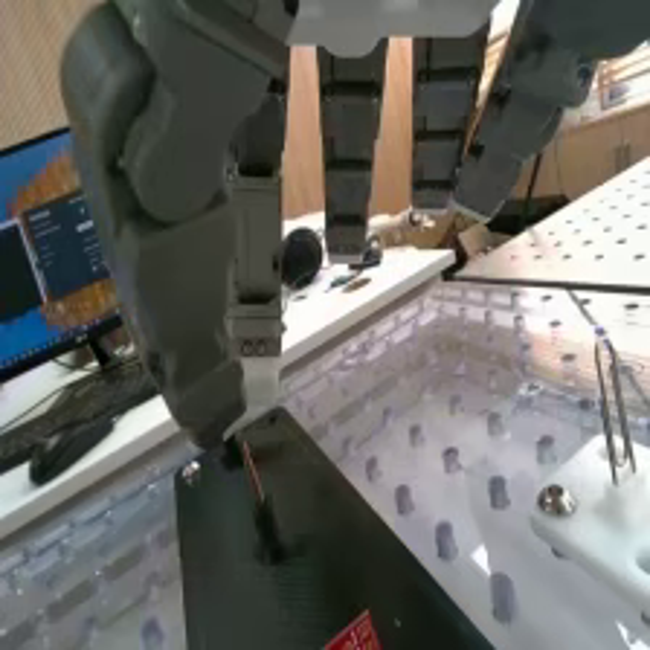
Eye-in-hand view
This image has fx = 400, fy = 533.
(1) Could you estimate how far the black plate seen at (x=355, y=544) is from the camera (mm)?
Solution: The camera is 131 mm from the black plate seen at (x=355, y=544).
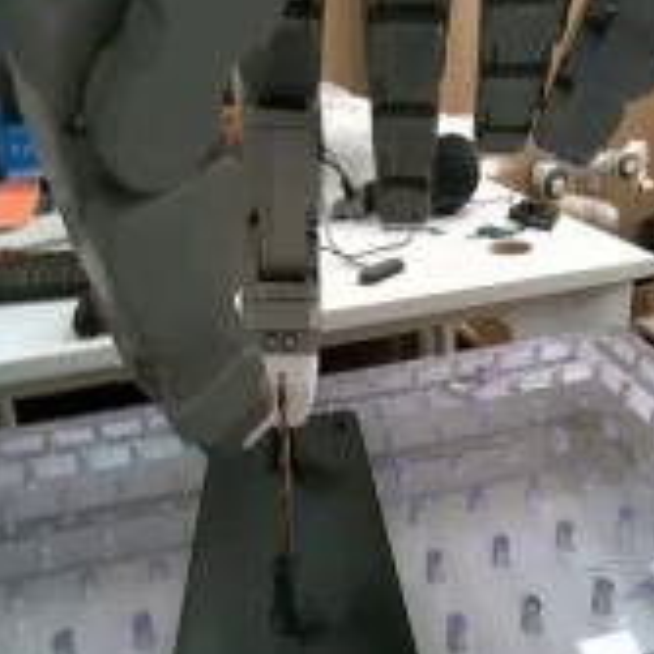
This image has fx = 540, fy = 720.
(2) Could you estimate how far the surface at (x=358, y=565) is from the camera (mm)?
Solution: The camera is 176 mm from the surface at (x=358, y=565).
